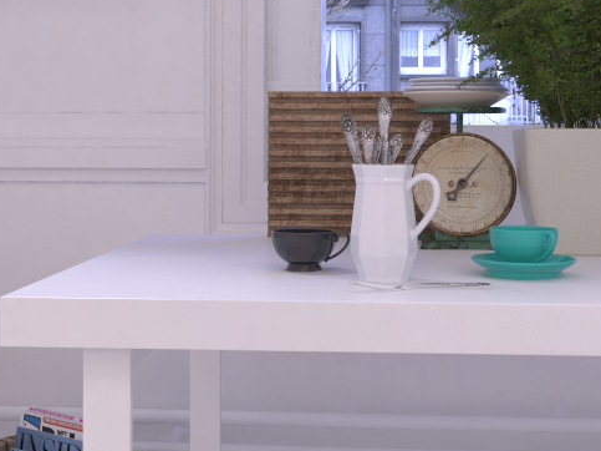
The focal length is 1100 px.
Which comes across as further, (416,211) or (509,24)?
(416,211)

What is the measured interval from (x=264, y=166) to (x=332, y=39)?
3.37 meters

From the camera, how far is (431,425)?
6.73 feet

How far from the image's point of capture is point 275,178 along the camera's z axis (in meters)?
1.79

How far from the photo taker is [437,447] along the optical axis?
2.12m

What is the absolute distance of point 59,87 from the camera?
83.4 inches

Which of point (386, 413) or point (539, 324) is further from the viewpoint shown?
point (386, 413)

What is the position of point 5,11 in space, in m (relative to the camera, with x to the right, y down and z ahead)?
(-0.57, -0.41, 2.11)

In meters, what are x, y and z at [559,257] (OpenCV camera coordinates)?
(0.31, 0.04, 1.32)

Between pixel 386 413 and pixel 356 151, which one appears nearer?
pixel 356 151

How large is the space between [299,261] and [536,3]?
47 centimetres

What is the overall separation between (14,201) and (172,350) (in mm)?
421

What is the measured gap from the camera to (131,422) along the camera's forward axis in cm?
116

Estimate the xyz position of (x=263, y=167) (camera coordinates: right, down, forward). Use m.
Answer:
(-0.07, -0.11, 2.10)

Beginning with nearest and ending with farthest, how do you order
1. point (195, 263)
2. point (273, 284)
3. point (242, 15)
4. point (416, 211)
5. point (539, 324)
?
point (539, 324)
point (273, 284)
point (195, 263)
point (416, 211)
point (242, 15)

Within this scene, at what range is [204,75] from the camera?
2.10 m

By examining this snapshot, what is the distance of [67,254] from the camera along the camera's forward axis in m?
2.14

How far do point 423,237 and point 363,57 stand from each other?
3744 mm

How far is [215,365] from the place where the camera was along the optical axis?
1803mm

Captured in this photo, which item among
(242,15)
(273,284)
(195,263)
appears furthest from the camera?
(242,15)

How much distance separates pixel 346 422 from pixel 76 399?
0.53 meters

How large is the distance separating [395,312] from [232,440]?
3.71ft

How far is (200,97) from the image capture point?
2100 mm
